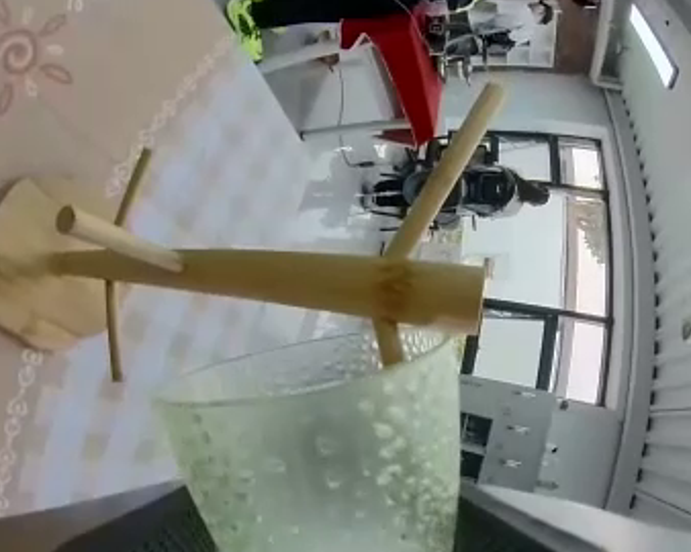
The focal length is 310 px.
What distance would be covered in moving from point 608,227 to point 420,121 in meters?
3.046

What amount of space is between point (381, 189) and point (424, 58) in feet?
5.618

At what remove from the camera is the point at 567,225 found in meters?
3.231

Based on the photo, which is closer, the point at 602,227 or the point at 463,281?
the point at 463,281

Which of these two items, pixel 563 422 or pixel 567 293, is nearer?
pixel 563 422

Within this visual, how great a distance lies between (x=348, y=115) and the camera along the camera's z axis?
2337 millimetres

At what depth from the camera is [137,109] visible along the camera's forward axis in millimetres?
291

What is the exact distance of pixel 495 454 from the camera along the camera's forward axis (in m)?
2.052

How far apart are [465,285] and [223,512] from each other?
9.2cm

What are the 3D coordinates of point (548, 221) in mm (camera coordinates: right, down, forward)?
(2367, -711, 3328)

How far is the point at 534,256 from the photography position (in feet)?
10.585

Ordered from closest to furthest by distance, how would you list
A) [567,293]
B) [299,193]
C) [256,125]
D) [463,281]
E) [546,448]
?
[463,281]
[256,125]
[299,193]
[546,448]
[567,293]

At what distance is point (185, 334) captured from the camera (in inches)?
14.44

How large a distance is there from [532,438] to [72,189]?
2812mm

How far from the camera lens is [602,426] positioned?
2.078m

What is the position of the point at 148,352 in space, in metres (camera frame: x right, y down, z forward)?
(-0.232, 0.082, 0.317)

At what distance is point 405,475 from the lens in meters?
0.054
